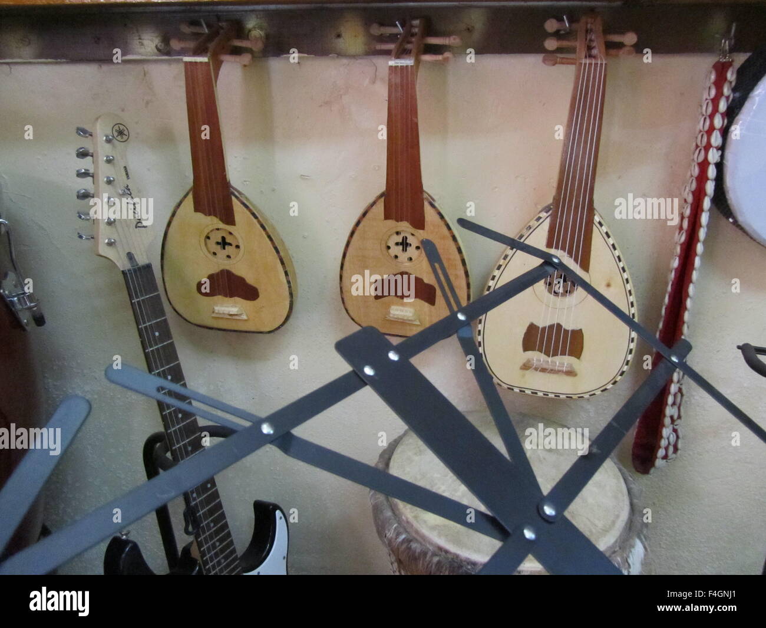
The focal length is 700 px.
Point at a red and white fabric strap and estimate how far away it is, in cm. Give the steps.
Position in the image: (684, 275)
Edge pixels: (651, 471), (722, 63)
Size in the image = √((722 − 651)² + (471 − 63)²) = 414 px
True size ≈ 53.0 cm
Distance = focal length × true size / size in the image = 700 × 53.0 / 414 = 89.6 cm
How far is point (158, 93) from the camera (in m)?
0.94
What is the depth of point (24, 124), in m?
0.97
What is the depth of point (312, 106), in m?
0.93
